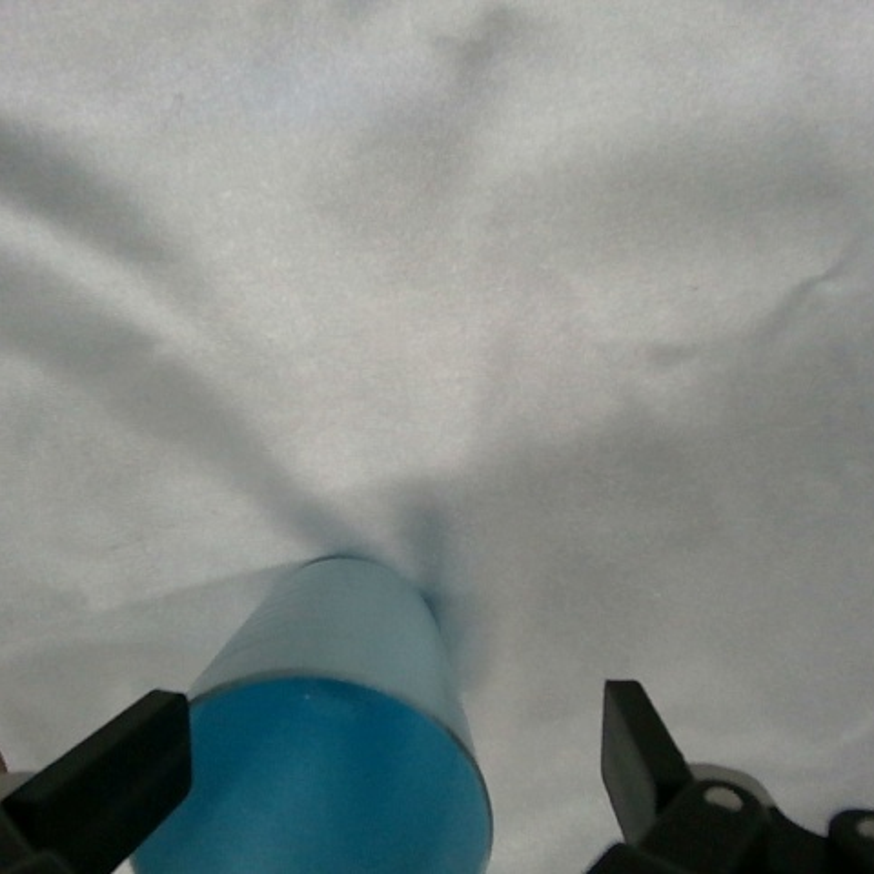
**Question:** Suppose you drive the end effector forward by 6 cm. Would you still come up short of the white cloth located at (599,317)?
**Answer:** no

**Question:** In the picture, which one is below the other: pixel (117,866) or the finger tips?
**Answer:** pixel (117,866)

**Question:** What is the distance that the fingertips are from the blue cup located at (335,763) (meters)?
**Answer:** 0.023

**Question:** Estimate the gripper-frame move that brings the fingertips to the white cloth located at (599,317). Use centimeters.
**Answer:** right 5.5, up 9.5, forward 4.4

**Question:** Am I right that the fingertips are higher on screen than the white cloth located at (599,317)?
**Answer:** no

